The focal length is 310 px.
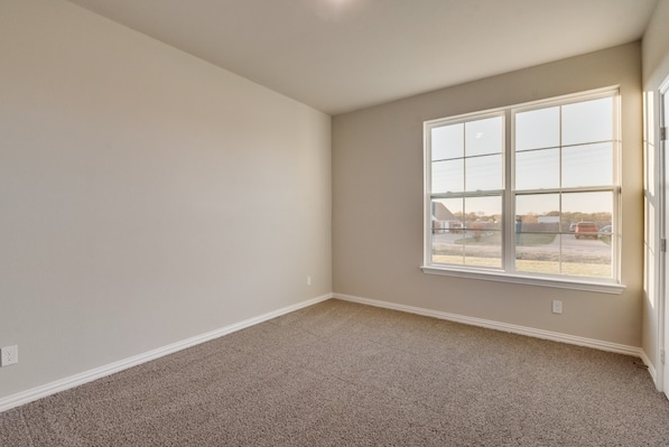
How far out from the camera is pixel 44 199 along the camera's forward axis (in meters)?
2.07

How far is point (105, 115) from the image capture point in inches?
92.3

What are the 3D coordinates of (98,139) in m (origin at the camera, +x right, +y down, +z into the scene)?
(-1.78, -0.63, 2.31)

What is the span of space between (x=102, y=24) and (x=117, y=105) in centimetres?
60

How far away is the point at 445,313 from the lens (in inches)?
144

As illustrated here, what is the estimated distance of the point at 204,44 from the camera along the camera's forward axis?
2.68 metres

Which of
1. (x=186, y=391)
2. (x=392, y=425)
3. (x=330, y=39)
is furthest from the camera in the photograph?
(x=330, y=39)

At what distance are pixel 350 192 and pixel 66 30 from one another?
3.23m

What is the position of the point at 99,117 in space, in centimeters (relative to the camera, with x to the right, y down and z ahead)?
(-177, -80, 231)

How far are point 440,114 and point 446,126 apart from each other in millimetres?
173

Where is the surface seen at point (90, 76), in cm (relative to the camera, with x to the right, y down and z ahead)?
(-181, -109, 226)

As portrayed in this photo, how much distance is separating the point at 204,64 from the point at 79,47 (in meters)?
1.00

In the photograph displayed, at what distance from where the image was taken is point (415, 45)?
2667mm

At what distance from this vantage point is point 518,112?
3238mm

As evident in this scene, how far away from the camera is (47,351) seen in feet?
6.91

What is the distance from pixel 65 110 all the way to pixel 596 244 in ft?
14.7

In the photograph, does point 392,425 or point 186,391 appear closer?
point 392,425

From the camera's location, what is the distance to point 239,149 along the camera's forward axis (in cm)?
331

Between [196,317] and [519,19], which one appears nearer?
[519,19]

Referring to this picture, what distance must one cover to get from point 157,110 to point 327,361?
8.47 feet

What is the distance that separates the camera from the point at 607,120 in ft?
9.26

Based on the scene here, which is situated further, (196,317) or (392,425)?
(196,317)

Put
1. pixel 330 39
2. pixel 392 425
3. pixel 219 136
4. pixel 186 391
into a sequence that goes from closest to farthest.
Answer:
pixel 392 425, pixel 186 391, pixel 330 39, pixel 219 136
